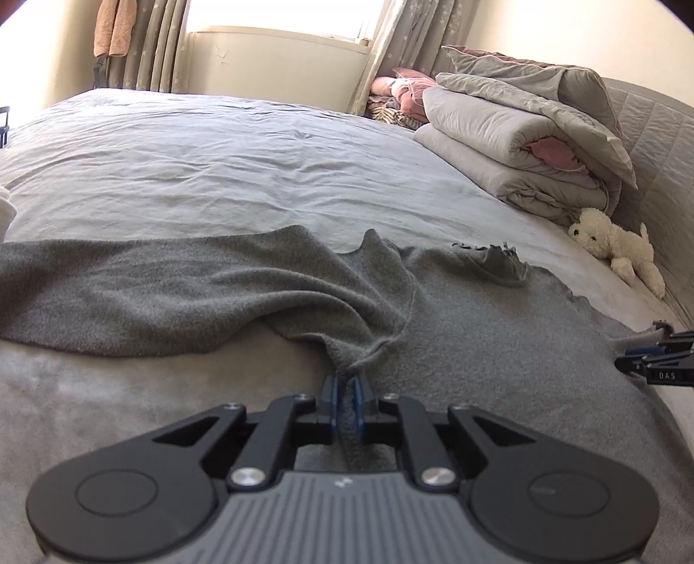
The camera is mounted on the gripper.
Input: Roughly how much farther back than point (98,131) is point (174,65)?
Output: about 1078mm
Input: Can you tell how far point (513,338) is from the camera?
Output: about 245mm
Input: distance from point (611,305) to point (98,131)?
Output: about 1054mm
